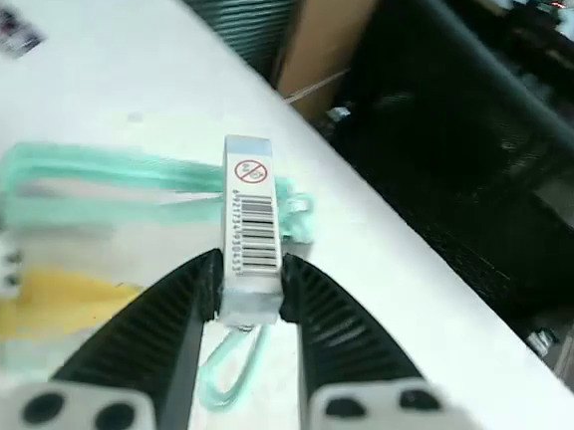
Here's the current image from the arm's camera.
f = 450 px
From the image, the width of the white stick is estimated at 0.7 inches.
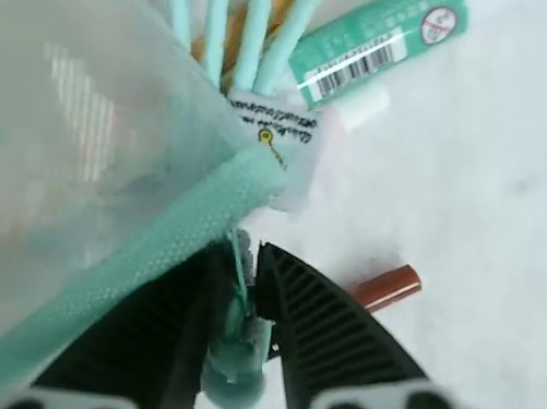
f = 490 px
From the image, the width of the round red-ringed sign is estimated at 0.5 inches.
